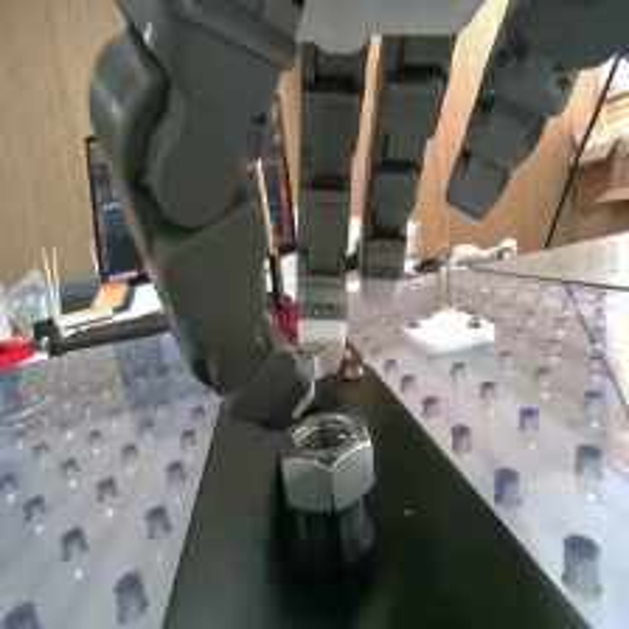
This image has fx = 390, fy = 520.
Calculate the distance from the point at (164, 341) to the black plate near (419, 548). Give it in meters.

0.346

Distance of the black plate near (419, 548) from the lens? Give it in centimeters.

7.7

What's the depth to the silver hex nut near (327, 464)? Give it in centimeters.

7.4

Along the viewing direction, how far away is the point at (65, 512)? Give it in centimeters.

12.8

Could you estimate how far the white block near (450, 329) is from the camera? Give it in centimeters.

20.7

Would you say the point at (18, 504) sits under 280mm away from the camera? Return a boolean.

True

